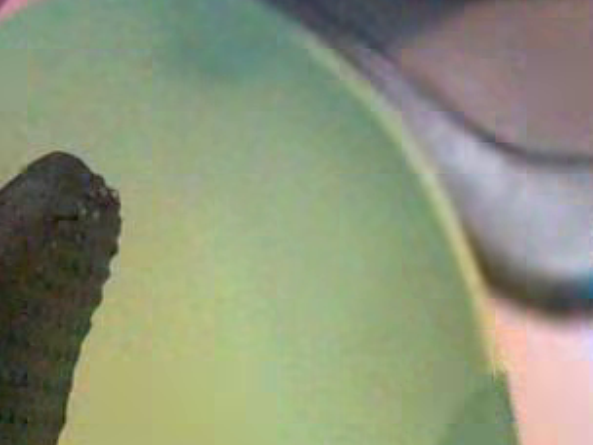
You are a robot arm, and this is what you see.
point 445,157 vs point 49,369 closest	Point 49,369.
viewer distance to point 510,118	165 millimetres.
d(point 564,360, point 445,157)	48 millimetres.
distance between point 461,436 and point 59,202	65 millimetres.
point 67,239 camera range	87 millimetres.
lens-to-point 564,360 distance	132 millimetres.
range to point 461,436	116 millimetres.
